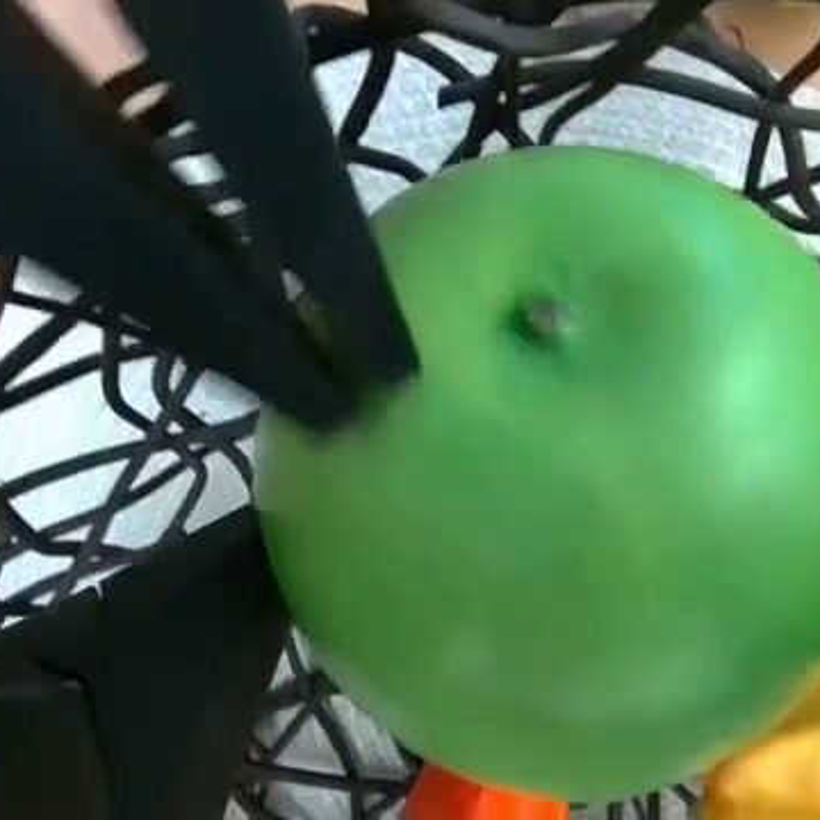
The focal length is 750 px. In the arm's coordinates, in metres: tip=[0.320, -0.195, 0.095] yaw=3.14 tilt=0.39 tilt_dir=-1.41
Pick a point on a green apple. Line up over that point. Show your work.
Green apple: pixel (570, 456)
Spot straight below the gripper: (584, 538)
Gap right in the picture ≈ -0.003 m
Gap up in the picture ≈ 0.013 m
Picture right, in the arm's axes = (cos(yaw), sin(yaw)) = (cos(3.14), sin(3.14)) = (-1.000, 0.002)
Picture up, in the arm's axes = (-sin(yaw), cos(yaw)) = (-0.002, -1.000)
Move = gap right · picture right + gap up · picture up = -0.003 · (-1.000, 0.002) + 0.013 · (-0.002, -1.000) = (0.003, -0.013) m
Target = tip + move = (0.320, -0.195) + (0.003, -0.013) = (0.323, -0.208) m
Distance to move = √(0.003² + (-0.013)²) = 0.013 m
Lined up already (within 0.02 m)? 0.013 < 0.02, so yes
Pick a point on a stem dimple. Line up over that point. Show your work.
Stem dimple: pixel (538, 320)
Spot straight below the gripper: (584, 538)
Gap right in the picture ≈ -0.006 m
Gap up in the picture ≈ 0.026 m
Picture right, in the arm's axes = (cos(yaw), sin(yaw)) = (cos(3.14), sin(3.14)) = (-1.000, 0.002)
Picture up, in the arm's axes = (-sin(yaw), cos(yaw)) = (-0.002, -1.000)
Move = gap right · picture right + gap up · picture up = -0.006 · (-1.000, 0.002) + 0.026 · (-0.002, -1.000) = (0.006, -0.026) m
Target = tip + move = (0.320, -0.195) + (0.006, -0.026) = (0.326, -0.221) m
Distance to move = √(0.006² + (-0.026)²) = 0.027 m
Lined up already (within 0.02 m)? 0.027 ≥ 0.02, so no
